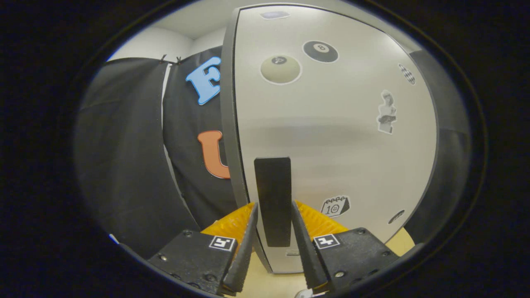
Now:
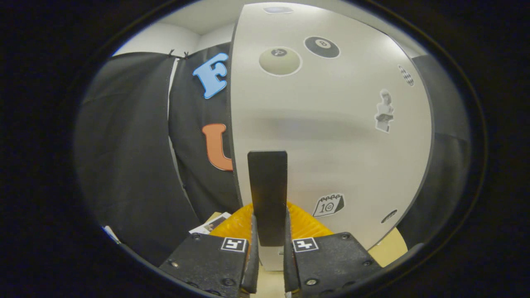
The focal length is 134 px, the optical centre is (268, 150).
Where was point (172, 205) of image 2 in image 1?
[172, 214]
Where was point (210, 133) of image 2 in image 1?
[206, 140]
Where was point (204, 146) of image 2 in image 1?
[201, 154]
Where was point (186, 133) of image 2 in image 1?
[182, 141]
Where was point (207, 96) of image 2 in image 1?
[201, 102]
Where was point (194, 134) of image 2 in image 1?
[190, 142]
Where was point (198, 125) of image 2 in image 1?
[194, 132]
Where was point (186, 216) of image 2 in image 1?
[187, 225]
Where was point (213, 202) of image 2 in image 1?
[213, 210]
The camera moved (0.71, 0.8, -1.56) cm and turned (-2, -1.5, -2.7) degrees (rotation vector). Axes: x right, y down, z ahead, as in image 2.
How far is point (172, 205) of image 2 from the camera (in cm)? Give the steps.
In image 1: (172, 214)
Lens distortion: too large to triangulate
Depth ≈ 60.5 cm
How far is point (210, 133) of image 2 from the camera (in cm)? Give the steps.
In image 1: (206, 140)
Lens distortion: too large to triangulate
Depth ≈ 67.2 cm
